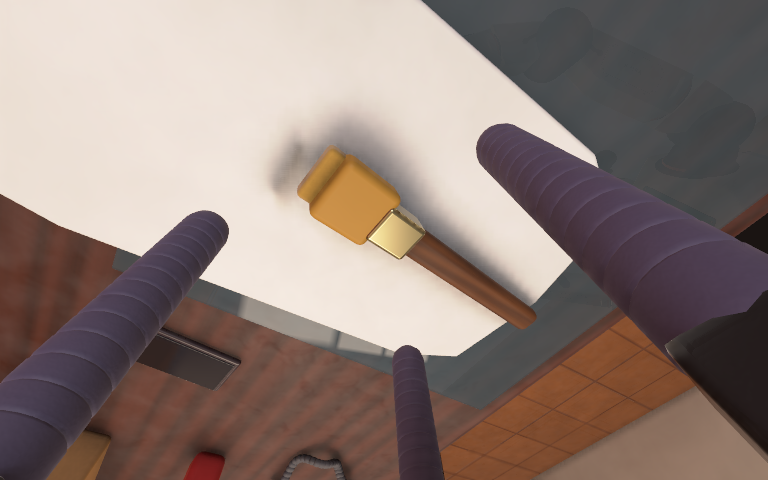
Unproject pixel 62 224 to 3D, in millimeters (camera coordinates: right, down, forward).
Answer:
(-272, -13, 267)

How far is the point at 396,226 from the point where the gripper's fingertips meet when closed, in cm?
10.4

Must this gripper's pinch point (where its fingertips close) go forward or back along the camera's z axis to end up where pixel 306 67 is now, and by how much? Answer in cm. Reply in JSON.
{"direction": "forward", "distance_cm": 7.9}

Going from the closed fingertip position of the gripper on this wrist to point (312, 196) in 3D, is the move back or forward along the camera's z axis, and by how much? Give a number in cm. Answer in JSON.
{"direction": "forward", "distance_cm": 9.1}

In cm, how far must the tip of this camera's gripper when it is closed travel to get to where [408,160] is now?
14.3

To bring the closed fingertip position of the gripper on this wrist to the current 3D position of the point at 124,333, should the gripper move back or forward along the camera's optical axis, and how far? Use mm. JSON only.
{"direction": "back", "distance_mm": 67}

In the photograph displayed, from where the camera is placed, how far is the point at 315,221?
285mm

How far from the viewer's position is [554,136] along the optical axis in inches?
10.30

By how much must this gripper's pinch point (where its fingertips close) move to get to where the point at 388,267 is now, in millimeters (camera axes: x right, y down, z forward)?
(10, 23, 180)

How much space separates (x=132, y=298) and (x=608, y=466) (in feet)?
9.000

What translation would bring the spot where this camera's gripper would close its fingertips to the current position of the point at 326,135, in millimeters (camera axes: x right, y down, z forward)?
(-39, -87, 105)

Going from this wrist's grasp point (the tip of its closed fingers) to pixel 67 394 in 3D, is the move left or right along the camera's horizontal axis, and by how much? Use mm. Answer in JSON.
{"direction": "left", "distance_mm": 54}

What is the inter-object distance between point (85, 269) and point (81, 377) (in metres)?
0.379

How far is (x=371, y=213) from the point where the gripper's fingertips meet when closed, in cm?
9.7

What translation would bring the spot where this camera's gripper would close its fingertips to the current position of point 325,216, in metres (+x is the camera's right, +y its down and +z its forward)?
(-0.036, -0.022, 0.087)

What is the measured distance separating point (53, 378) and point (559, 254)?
0.366 meters

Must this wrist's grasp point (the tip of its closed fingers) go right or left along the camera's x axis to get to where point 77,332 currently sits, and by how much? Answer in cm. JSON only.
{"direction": "left", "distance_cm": 6.1}

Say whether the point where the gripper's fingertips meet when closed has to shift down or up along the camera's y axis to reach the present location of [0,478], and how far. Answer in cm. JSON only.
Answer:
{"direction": "down", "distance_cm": 3.0}

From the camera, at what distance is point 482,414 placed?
511mm

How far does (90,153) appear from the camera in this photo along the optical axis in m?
0.238
